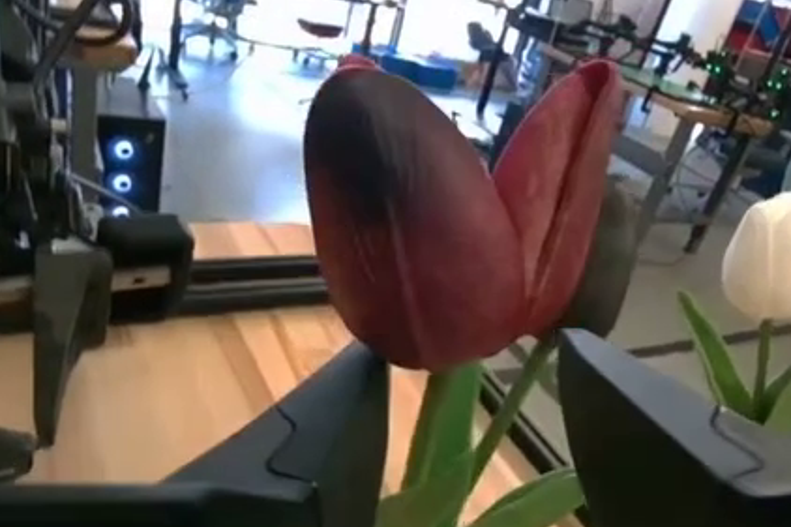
**Question:** The flower located at x=775, y=250 sideways from the fingers: how far in meters? Number only. Count right as positive.
**Answer:** 0.111

**Question:** How far vertically does the long leaf located at x=550, y=497 sit from the gripper's forward line, in the gripper's own frame in meters? Number only. Count up as positive.
**Answer:** -0.058

**Question:** How far am I from the maroon tulip located at x=454, y=246, measured at the fingertips in meters? Number only.
**Answer:** 0.027

**Question:** Robot, how far forward along the tool axis is the long leaf located at x=550, y=497 from your fingertips in meters? Number only.
**Answer:** 0.029

